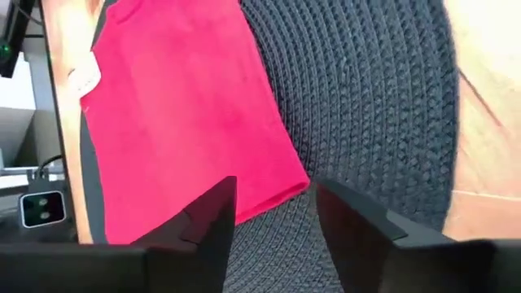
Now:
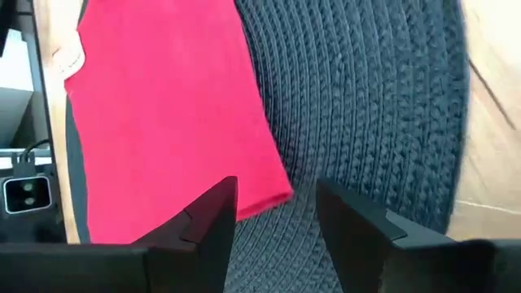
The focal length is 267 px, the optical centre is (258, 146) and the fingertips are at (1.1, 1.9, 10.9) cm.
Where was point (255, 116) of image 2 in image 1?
[270, 118]
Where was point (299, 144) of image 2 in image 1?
[311, 139]
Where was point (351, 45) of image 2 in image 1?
[354, 49]
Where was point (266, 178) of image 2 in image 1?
[283, 172]
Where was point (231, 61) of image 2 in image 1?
[245, 70]
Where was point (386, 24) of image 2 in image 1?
[384, 29]
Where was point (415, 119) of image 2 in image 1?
[415, 109]
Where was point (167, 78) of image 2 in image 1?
[183, 89]
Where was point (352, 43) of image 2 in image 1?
[355, 47]
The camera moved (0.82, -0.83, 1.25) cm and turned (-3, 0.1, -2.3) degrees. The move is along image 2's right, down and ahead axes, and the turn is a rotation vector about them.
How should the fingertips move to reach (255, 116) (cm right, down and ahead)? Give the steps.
Match in image 1: (270, 118)
Lens distortion: small
Corrected for the turn = (270, 118) rotated by (3, -0.1, 2.3) degrees = (271, 104)
Disparity in x = 271 − 255 = 16 px
Pixels from centre = 271 − 258 = 13 px
Depth = (focal length × move right − pixels from centre × move ahead) ÷ disparity = (267 × 0.82 − 13 × 1.25) ÷ 16 = (218.94 − 16.25) ÷ 16 = 202.69 ÷ 16 = 12.7 cm
Right of the camera = (x − centre x) × depth ÷ focal length = (255 − 258) × 12.7 ÷ 267 = -0.1 cm
Down from the camera = (y − centre y) × depth ÷ focal length = (116 − 146) × 12.7 ÷ 267 = -1.4 cm
From the fingertips = (right, down, depth) − fingertips = (-0.1, -1.4, 12.7) − (1.1, 1.9, 10.9) = (-1.2, -3.3, 1.8) cm
Between the fingers? no
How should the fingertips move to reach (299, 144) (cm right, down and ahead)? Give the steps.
Match in image 1: (311, 139)
Lens distortion: small
Corrected for the turn = (311, 139) rotated by (3, -0.1, 2.3) degrees = (311, 127)
Disparity in y = 127 − 144 = -17 px
Pixels from centre = 127 − 146 = -19 px
Depth = (focal length × move down − pixels from centre × move ahead) ÷ disparity = (267 × (-0.83) − (-19) × 1.25) ÷ (-17) = (-221.61 − (-23.75)) ÷ (-17) = -197.86 ÷ (-17) = 11.6 cm
Right of the camera = (x − centre x) × depth ÷ focal length = (299 − 258) × 11.6 ÷ 267 = 1.8 cm
Down from the camera = (y − centre y) × depth ÷ focal length = (144 − 146) × 11.6 ÷ 267 = -0.1 cm
From the fingertips = (right, down, depth) − fingertips = (1.8, -0.1, 11.6) − (1.1, 1.9, 10.9) = (0.7, -2.0, 0.7) cm
Between the fingers? maybe
